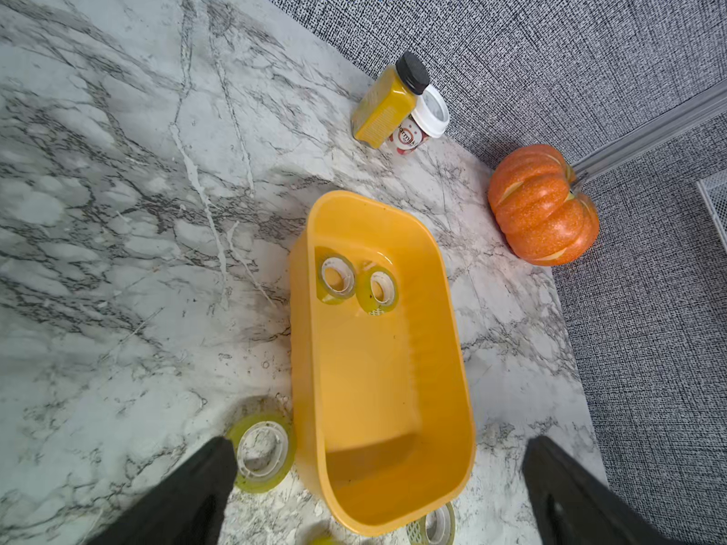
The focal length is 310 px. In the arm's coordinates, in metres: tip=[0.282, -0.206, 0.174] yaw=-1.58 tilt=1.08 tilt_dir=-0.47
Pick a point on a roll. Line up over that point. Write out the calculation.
Roll: at (262, 434)
Where the gripper would land: (223, 440)
Error right in the image ~ 0.026 m
Error up in the image ~ 0.003 m
Image right, in the arm's axes = (cos(yaw), sin(yaw)) = (cos(-1.58), sin(-1.58)) = (-0.009, -1.000)
Image up, in the arm's axes = (-sin(yaw), cos(yaw)) = (1.000, -0.009)
Move = error right * image right + error up * image up = 0.026 * (-0.009, -1.000) + 0.003 * (1.000, -0.009) = (0.003, -0.026) m
New position = tip + move = (0.282, -0.206) + (0.003, -0.026) = (0.285, -0.232) m
Distance to move = sqrt(0.003**2 + (-0.026)**2) = 0.026 m
Lined up to begin with (within 0.02 m)? 0.026 >= 0.02, so no
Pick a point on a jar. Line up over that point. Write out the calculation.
Jar: at (426, 123)
Where the gripper would land: (223, 440)
Error right in the image ~ 0.157 m
Error up in the image ~ 0.334 m
Image right, in the arm's axes = (cos(yaw), sin(yaw)) = (cos(-1.58), sin(-1.58)) = (-0.009, -1.000)
Image up, in the arm's axes = (-sin(yaw), cos(yaw)) = (1.000, -0.009)
Move = error right * image right + error up * image up = 0.157 * (-0.009, -1.000) + 0.334 * (1.000, -0.009) = (0.333, -0.160) m
New position = tip + move = (0.282, -0.206) + (0.333, -0.160) = (0.615, -0.366) m
Distance to move = sqrt(0.333**2 + (-0.160)**2) = 0.369 m
Lined up to begin with (within 0.02 m)? 0.369 >= 0.02, so no
